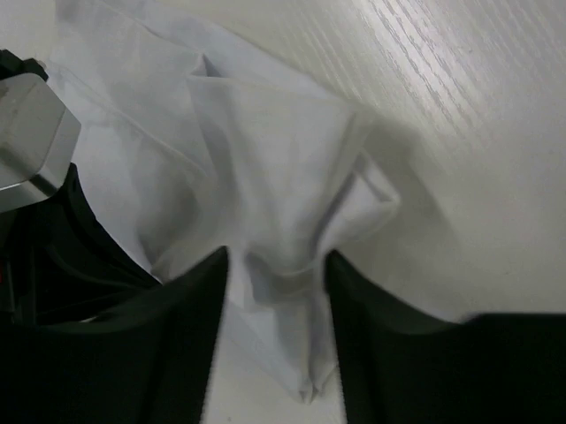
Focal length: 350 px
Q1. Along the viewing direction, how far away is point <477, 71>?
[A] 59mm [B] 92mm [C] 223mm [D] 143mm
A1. D

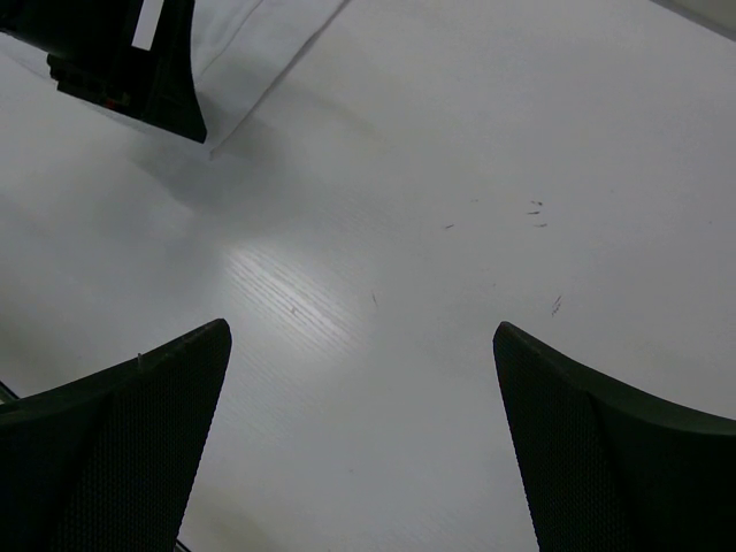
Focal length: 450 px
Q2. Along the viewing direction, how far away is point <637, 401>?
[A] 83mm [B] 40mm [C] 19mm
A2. A

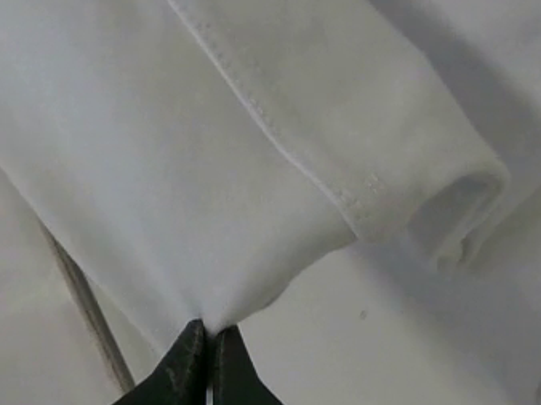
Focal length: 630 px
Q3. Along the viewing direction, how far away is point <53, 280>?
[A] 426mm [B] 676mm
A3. A

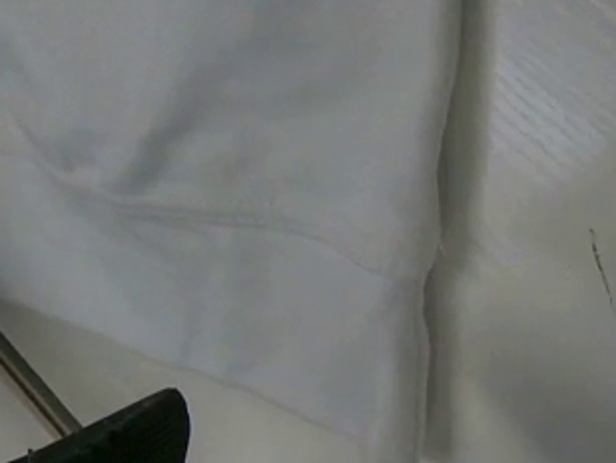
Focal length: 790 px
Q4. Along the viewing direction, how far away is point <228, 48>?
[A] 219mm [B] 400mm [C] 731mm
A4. A

